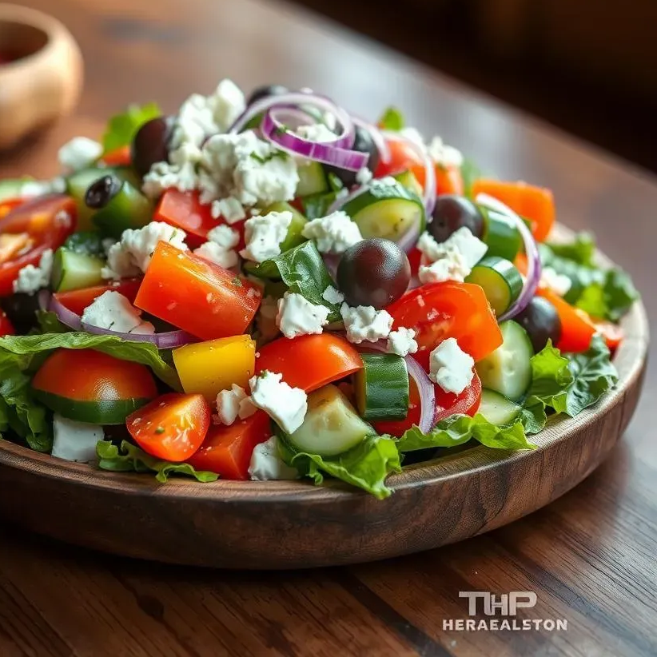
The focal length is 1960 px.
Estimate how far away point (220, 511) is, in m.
0.673
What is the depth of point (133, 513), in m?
0.683
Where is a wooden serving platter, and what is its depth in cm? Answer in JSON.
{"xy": [268, 508], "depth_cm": 67.2}
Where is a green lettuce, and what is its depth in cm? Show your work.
Position in the image: (145, 462)
Edge pixels: (97, 451), (218, 477)
Size in the image = sqrt((218 - 97)^2 + (477 - 451)^2) = 124 px
Actual size: about 4.4 cm
Depth = focal length * actual size / size in the image = 1960 * 4.4 / 124 = 69.5 cm
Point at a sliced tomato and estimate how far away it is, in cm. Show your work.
Position in the image: (197, 294)
Edge pixels: (145, 275), (253, 316)
Size in the image = sqrt((253 - 145)^2 + (316 - 275)^2) = 116 px
Actual size: about 4.2 cm
Depth = focal length * actual size / size in the image = 1960 * 4.2 / 116 = 71.0 cm
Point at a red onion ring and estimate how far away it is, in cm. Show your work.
Position in the image: (102, 331)
Edge pixels: (43, 308), (193, 341)
Size in the image = sqrt((193 - 43)^2 + (341 - 308)^2) = 154 px
Actual size: about 5.7 cm
Depth = focal length * actual size / size in the image = 1960 * 5.7 / 154 = 72.5 cm
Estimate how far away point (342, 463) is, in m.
0.685
